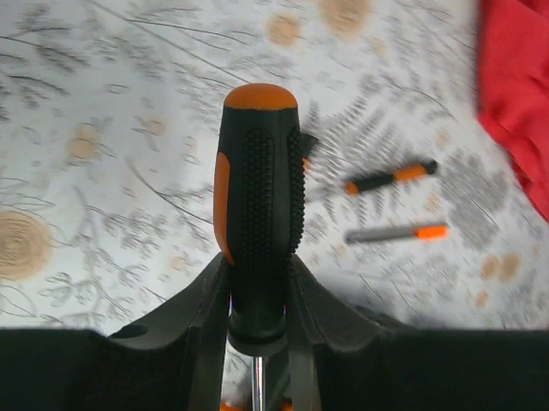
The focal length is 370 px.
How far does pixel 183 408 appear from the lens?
62 mm

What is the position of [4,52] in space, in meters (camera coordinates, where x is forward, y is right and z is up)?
(0.178, -0.132, 0.075)

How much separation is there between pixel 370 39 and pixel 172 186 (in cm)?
18.2

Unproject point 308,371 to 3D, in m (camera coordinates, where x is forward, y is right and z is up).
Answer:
(0.069, 0.006, -0.031)

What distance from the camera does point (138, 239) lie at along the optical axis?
0.748 feet

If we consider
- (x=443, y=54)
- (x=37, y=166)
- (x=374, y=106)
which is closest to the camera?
(x=37, y=166)

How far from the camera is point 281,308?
129mm

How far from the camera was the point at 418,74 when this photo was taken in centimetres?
30.9

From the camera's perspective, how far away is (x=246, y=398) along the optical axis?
0.970 feet

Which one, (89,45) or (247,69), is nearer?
(89,45)

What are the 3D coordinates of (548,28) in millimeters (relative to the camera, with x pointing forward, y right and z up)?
(323, 235, 152)

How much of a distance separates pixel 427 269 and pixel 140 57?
317 mm

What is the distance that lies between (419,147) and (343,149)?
0.273 feet

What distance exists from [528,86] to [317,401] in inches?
15.42

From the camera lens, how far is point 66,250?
210mm

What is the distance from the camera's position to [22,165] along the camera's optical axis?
19.1 centimetres

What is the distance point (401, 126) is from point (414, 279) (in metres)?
0.151

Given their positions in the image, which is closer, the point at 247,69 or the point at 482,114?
the point at 247,69

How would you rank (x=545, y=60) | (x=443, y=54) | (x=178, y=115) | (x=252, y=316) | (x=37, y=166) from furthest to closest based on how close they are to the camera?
(x=545, y=60), (x=443, y=54), (x=178, y=115), (x=37, y=166), (x=252, y=316)

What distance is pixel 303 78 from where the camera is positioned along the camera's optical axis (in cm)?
25.9

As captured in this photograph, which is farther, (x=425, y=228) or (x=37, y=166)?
(x=425, y=228)

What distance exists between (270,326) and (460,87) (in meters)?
0.306

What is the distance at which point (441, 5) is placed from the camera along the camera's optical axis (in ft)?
0.999
